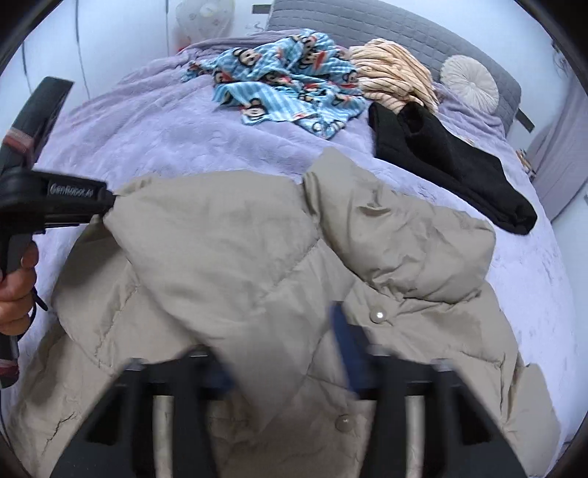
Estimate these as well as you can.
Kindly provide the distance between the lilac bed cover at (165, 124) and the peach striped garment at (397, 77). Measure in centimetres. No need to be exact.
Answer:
Approximately 66 cm.
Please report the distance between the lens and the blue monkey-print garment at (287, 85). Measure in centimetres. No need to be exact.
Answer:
Approximately 40 cm.
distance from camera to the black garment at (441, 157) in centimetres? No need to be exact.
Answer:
Approximately 32 cm.
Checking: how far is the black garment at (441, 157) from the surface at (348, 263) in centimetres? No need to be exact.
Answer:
Approximately 32 cm.
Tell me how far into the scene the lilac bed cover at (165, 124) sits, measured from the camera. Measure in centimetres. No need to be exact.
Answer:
Approximately 33 cm.
